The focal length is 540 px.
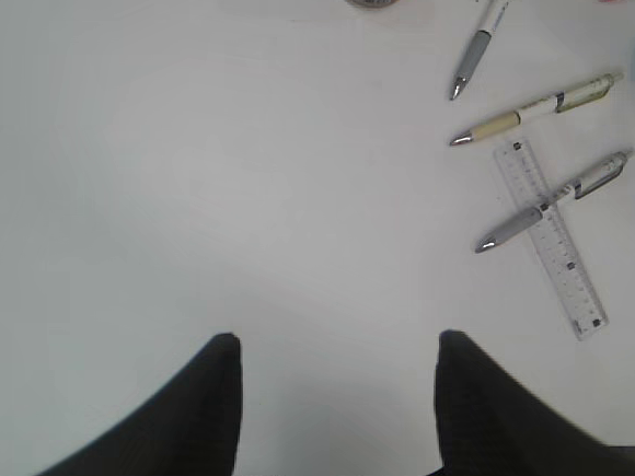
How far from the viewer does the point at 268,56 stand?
0.38 metres

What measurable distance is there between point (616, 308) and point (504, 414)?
383mm

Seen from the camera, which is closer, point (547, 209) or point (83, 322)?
point (83, 322)

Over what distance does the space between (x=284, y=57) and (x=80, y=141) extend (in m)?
0.15

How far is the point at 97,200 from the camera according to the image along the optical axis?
1.207ft

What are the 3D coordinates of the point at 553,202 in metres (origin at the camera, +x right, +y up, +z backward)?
(0.174, 0.026, -0.396)

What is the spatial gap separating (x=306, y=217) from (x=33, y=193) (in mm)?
181

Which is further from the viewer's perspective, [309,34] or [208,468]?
[309,34]

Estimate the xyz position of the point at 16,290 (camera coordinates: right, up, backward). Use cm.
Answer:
(-19.6, -3.4, -36.1)

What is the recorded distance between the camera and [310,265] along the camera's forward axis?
38.3 cm

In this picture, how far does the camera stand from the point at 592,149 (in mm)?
411

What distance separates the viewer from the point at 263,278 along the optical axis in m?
0.38

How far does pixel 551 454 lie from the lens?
7.3cm

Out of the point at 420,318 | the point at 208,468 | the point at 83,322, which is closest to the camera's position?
the point at 208,468

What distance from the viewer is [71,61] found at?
0.37m

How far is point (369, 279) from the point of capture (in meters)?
0.39

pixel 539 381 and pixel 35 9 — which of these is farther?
pixel 539 381

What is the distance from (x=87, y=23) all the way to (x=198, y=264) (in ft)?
0.59

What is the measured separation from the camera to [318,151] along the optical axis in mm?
386

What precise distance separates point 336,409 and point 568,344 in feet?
0.59

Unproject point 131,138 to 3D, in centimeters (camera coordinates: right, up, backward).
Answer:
(-12.7, 6.8, -37.2)

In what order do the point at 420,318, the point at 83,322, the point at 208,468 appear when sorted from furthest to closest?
the point at 420,318
the point at 83,322
the point at 208,468

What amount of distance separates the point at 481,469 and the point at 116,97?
1.154 ft
